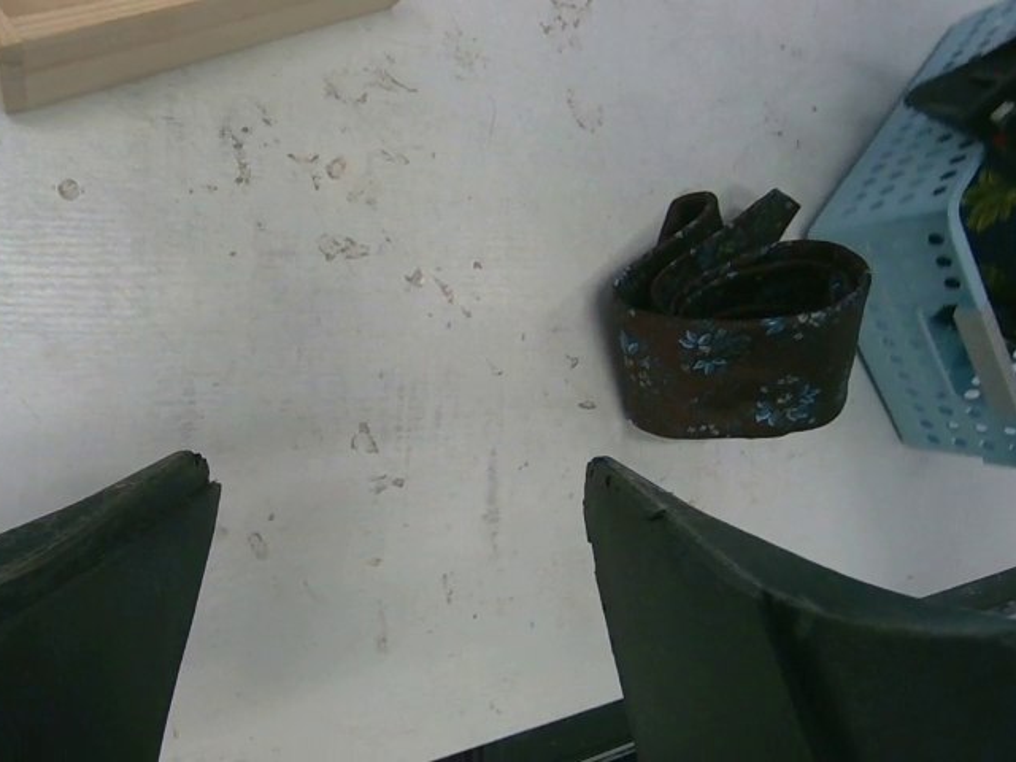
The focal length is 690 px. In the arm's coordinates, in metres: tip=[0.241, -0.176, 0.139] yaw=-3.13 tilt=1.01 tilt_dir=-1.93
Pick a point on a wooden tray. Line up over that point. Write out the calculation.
Wooden tray: at (54, 48)
Going straight down, the gripper lands at: (237, 439)
Offset right in the picture ~ -0.066 m
Offset up in the picture ~ 0.112 m
Picture right, in the arm's axes = (cos(yaw), sin(yaw)) = (cos(-3.13), sin(-3.13)) = (-1.000, -0.012)
Picture up, in the arm's axes = (-sin(yaw), cos(yaw)) = (0.012, -1.000)
Move = offset right * picture right + offset up * picture up = -0.066 * (-1.000, -0.012) + 0.112 * (0.012, -1.000) = (0.067, -0.111) m
New position = tip + move = (0.241, -0.176) + (0.067, -0.111) = (0.308, -0.287) m
Distance to move = sqrt(0.067**2 + (-0.111)**2) = 0.130 m
Already lined up (within 0.02 m)? 0.130 >= 0.02, so no
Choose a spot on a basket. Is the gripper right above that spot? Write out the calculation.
Basket: at (985, 400)
Going straight down, the gripper lands at: (237, 439)
Offset right in the picture ~ 0.428 m
Offset up in the picture ~ 0.020 m
Picture right, in the arm's axes = (cos(yaw), sin(yaw)) = (cos(-3.13), sin(-3.13)) = (-1.000, -0.012)
Picture up, in the arm's axes = (-sin(yaw), cos(yaw)) = (0.012, -1.000)
Move = offset right * picture right + offset up * picture up = 0.428 * (-1.000, -0.012) + 0.020 * (0.012, -1.000) = (-0.428, -0.025) m
New position = tip + move = (0.241, -0.176) + (-0.428, -0.025) = (-0.187, -0.201) m
Distance to move = sqrt((-0.428)**2 + (-0.025)**2) = 0.429 m
Lined up (within 0.02 m)? 0.429 >= 0.02, so no
